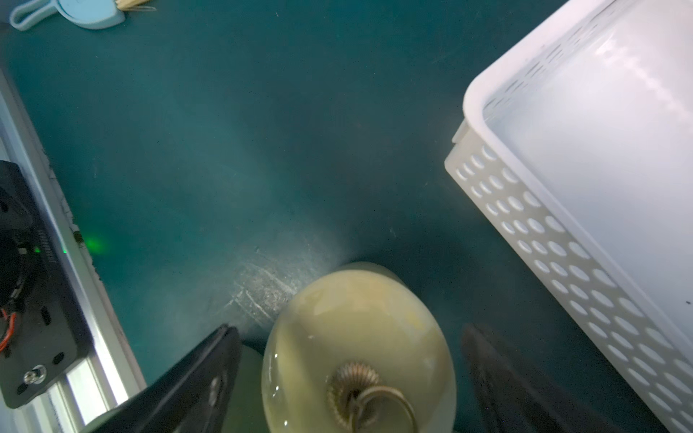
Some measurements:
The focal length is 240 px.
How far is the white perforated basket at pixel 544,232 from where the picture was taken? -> 136 mm.
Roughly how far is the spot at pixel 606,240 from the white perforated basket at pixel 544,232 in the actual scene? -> 87 mm.
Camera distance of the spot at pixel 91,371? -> 192 mm.
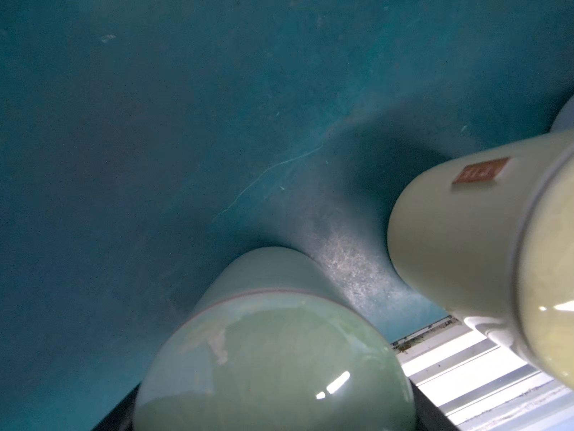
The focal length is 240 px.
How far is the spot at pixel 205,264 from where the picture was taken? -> 143 mm.
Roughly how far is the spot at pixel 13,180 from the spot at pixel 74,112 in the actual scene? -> 50 mm.
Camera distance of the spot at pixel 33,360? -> 140 mm.
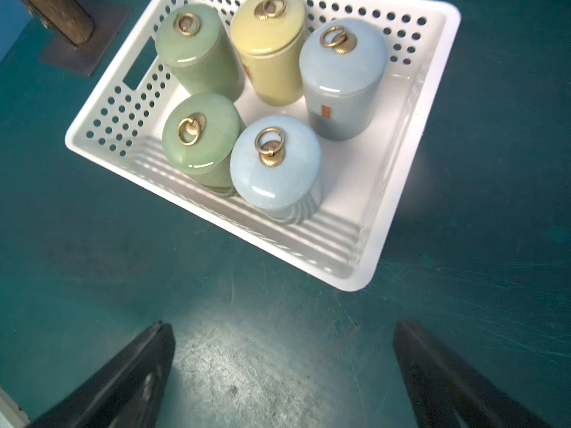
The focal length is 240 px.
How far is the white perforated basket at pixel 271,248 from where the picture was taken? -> 190 mm.
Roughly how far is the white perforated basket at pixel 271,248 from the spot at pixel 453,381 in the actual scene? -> 135 mm.
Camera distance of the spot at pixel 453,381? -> 70 mm.
